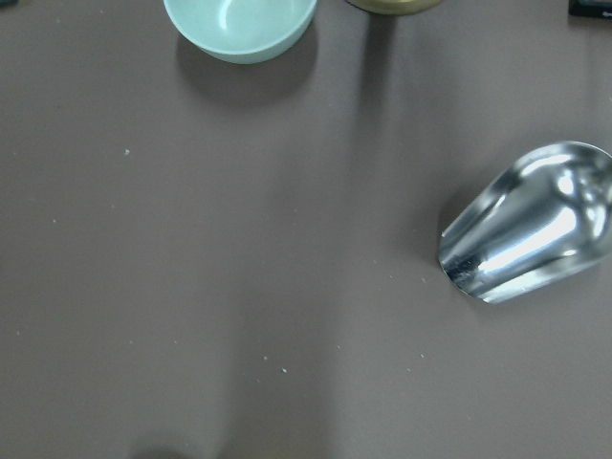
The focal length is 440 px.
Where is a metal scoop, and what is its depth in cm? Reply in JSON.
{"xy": [526, 224], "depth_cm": 35.1}
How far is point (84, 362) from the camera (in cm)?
40.6
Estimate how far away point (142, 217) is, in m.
0.413
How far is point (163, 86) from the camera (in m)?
0.423
